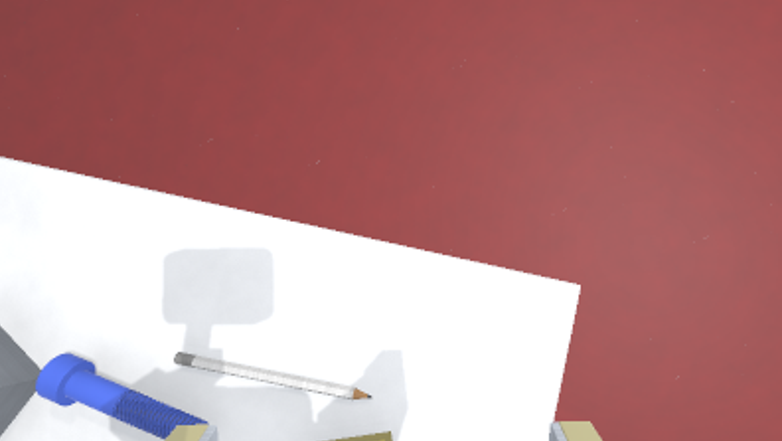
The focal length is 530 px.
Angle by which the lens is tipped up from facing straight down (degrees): 14 degrees
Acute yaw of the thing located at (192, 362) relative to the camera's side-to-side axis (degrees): 9 degrees
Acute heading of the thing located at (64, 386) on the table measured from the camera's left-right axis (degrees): 18 degrees
